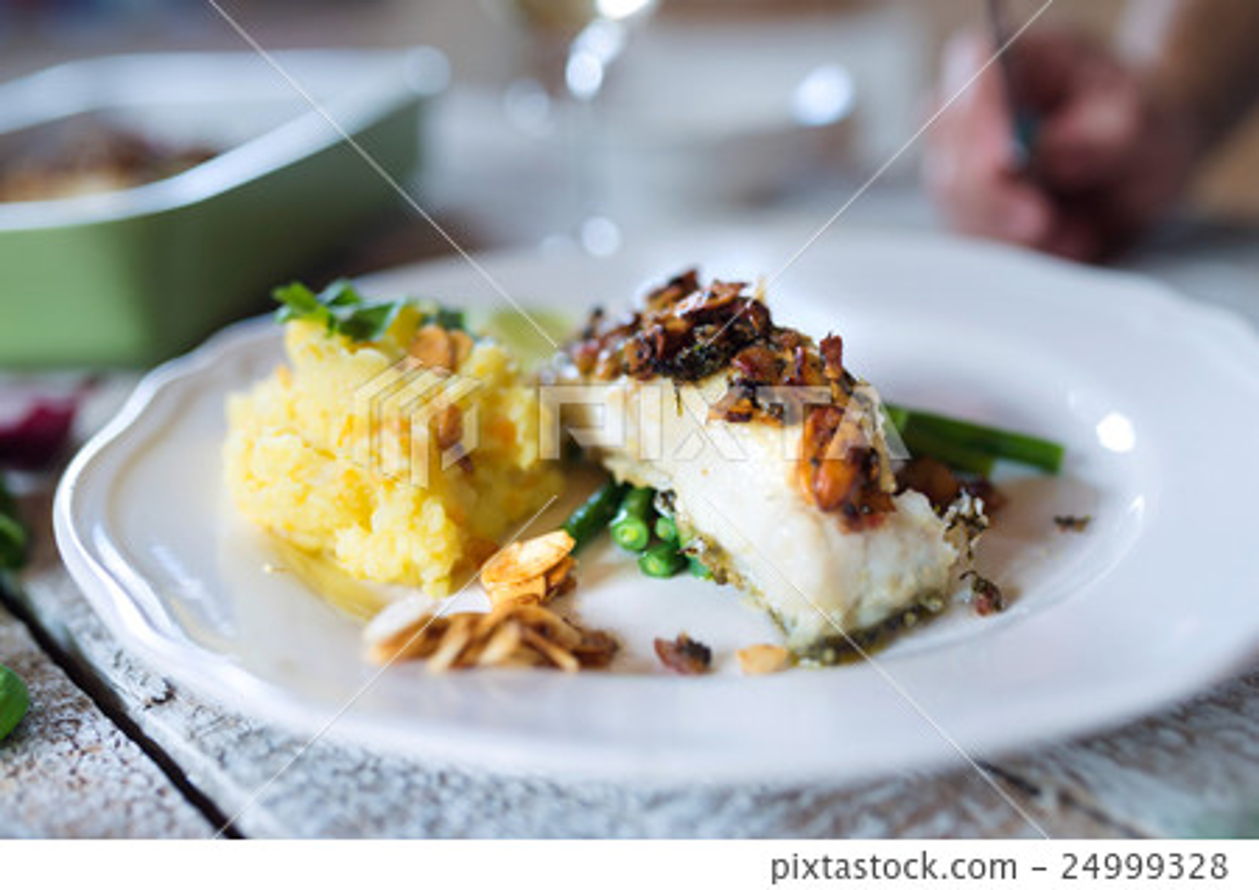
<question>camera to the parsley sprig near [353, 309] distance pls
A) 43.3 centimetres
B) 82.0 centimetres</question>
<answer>A</answer>
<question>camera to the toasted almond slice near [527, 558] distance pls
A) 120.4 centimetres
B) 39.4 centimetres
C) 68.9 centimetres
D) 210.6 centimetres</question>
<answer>B</answer>
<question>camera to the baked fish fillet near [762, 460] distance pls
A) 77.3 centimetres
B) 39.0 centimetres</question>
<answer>B</answer>
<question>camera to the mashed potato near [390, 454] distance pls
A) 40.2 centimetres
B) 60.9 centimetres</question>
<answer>A</answer>
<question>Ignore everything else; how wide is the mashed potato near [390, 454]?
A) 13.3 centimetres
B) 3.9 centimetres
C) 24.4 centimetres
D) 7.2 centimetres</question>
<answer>D</answer>
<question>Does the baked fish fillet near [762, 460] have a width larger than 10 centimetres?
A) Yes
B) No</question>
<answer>B</answer>
